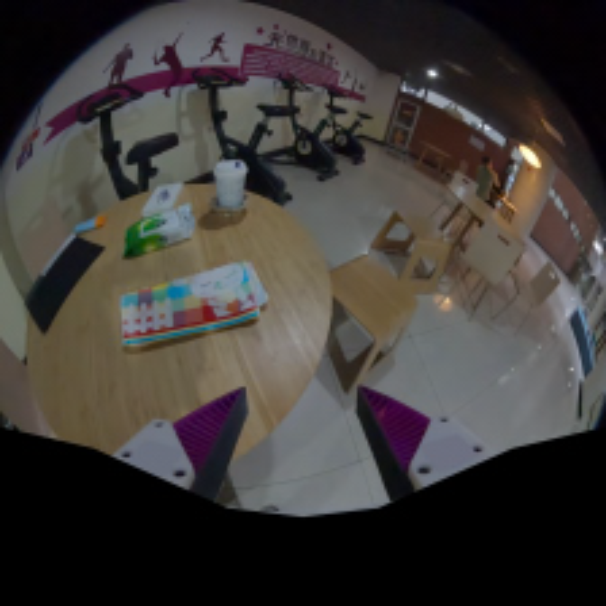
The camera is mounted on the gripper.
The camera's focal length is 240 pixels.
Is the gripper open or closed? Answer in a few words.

It is open.

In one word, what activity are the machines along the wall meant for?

Cycling

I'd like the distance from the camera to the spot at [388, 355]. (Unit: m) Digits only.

1.44

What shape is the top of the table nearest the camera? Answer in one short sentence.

The tabletop is round.

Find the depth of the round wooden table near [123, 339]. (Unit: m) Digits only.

0.33

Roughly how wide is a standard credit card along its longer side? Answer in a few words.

About 8.6 centimetres

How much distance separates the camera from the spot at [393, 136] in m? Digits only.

5.39

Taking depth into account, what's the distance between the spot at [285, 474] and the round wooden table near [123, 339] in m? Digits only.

1.01

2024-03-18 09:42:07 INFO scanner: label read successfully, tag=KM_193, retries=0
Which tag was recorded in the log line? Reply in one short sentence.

The recorded tag was KM_193.

